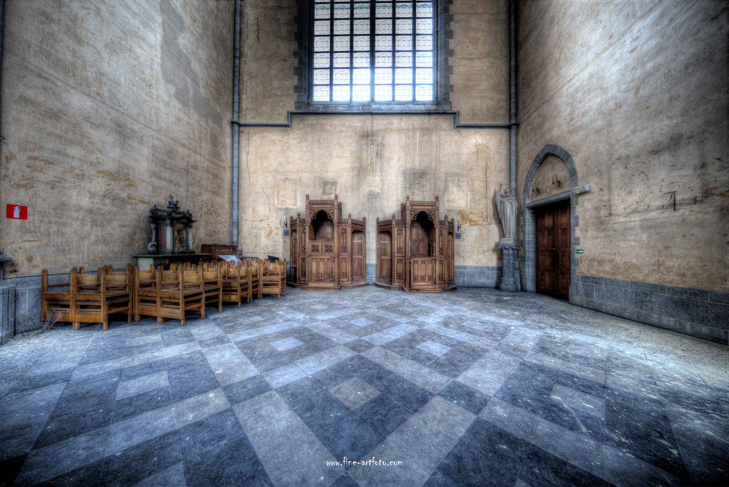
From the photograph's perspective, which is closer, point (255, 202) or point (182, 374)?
point (182, 374)

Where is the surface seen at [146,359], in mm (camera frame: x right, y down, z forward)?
(-2822, 1494, 3068)

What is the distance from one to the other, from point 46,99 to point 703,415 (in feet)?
33.9

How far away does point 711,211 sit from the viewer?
13.4 ft

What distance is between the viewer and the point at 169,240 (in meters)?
6.63

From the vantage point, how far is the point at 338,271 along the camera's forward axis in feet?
29.1

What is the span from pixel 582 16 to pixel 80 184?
12928 millimetres

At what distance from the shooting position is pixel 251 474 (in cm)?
154

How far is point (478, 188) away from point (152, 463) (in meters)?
10.9

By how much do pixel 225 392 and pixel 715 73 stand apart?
8.79 meters

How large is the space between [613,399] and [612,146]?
610 cm

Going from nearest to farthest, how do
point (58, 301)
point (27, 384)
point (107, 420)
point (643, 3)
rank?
point (107, 420) → point (27, 384) → point (58, 301) → point (643, 3)

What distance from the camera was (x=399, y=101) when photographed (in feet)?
35.1

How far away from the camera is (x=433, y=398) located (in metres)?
2.34

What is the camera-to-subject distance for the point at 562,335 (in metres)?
4.12

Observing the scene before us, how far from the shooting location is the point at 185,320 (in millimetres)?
4590

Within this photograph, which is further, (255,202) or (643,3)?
(255,202)

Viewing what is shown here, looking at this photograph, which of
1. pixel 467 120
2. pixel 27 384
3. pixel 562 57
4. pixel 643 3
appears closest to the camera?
pixel 27 384

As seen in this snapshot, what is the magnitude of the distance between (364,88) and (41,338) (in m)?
12.4

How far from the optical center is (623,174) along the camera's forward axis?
17.7 feet

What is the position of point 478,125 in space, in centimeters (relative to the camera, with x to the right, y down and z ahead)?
(475, -490, 988)

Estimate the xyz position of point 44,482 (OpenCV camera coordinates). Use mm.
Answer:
(-1969, 1467, 1460)

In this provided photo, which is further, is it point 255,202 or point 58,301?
point 255,202
